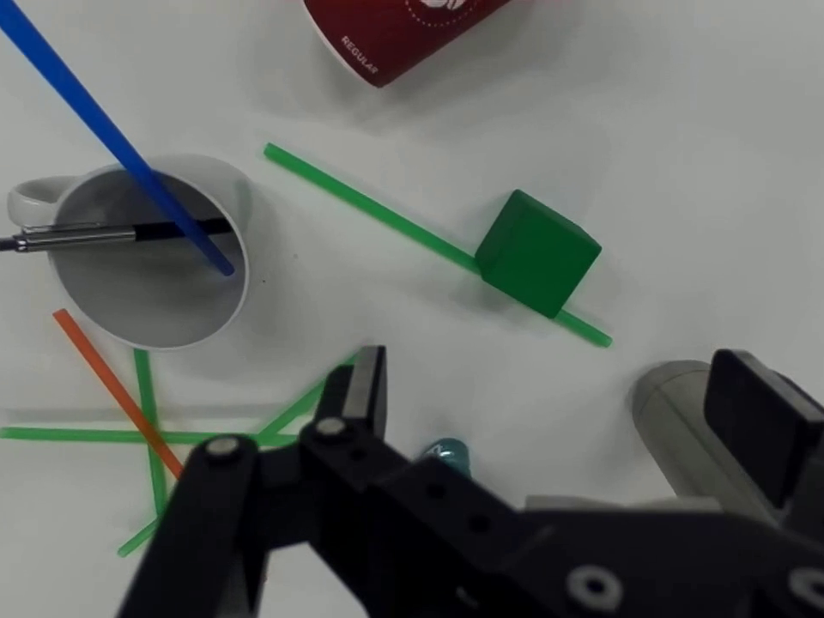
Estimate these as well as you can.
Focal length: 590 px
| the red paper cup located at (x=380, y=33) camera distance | 27.3 cm. |
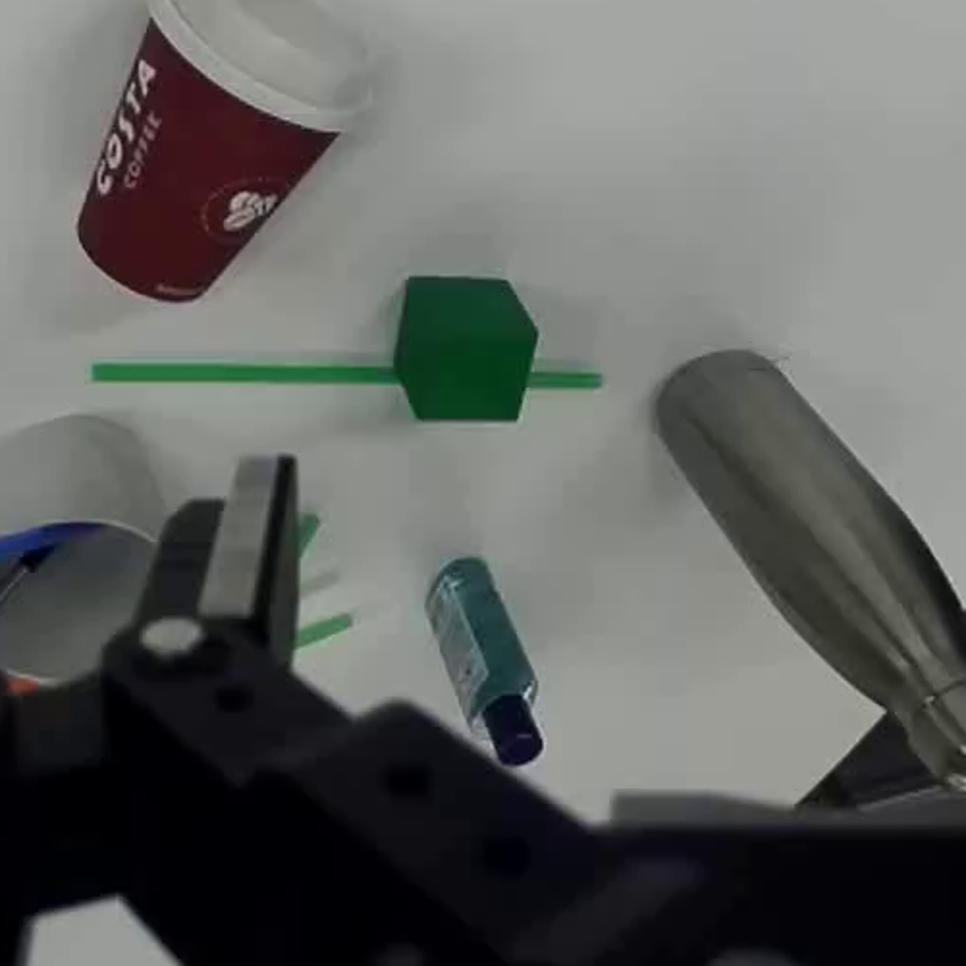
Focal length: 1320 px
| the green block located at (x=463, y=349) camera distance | 57.7 cm. |
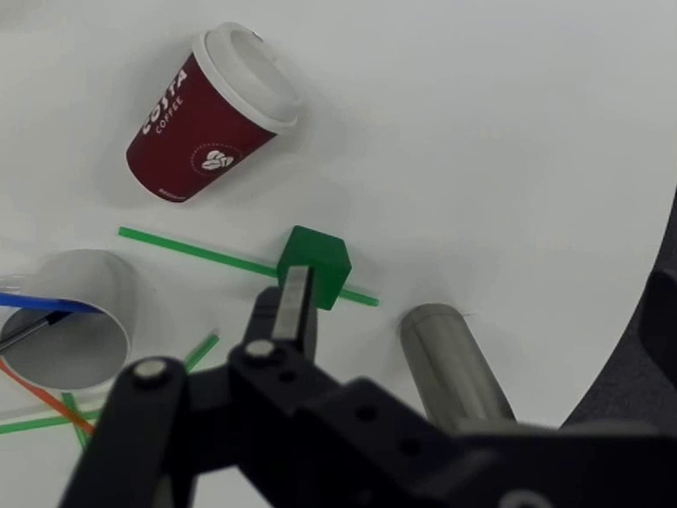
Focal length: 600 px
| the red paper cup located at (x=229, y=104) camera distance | 38.8 cm. |
